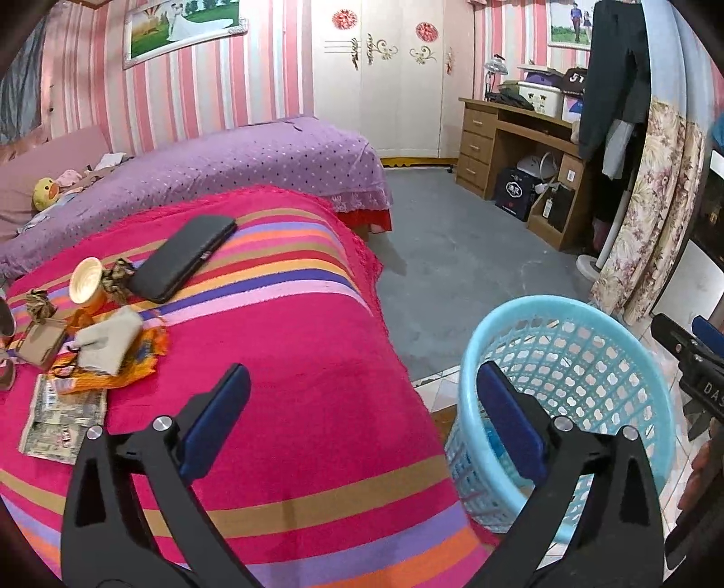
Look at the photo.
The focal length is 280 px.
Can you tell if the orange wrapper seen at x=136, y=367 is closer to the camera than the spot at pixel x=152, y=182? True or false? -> True.
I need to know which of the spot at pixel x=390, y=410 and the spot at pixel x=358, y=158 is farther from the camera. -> The spot at pixel x=358, y=158 is the farther one.
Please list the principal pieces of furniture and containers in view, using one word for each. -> Beds, wardrobe, desk, basket
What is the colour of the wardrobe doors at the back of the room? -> White or cream
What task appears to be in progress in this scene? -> Tidying items off the bed
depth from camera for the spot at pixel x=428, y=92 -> The depth is 2038 mm.
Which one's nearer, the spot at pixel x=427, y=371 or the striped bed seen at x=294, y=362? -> That would be the striped bed seen at x=294, y=362.
